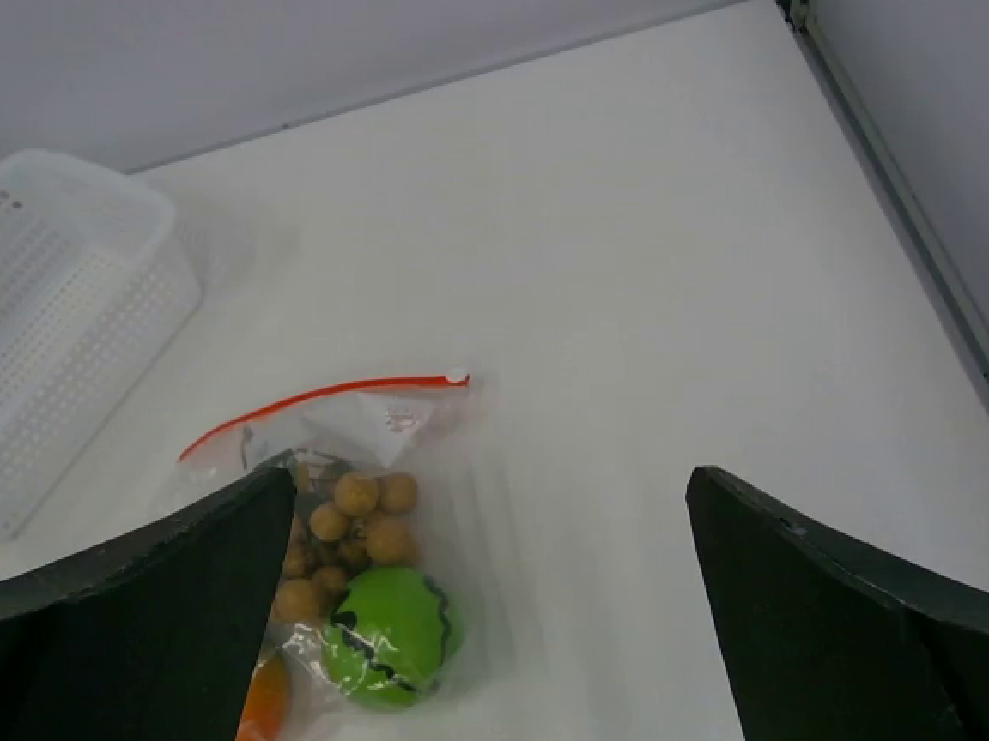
- farther from camera: the green ball or the red-orange zip strip?
- The red-orange zip strip.
- need width of the green ball
- 0.069 meters.
- how far is the red-orange zip strip at pixel 419,381 from the green ball at pixel 392,633 in real life
- 0.216 meters.
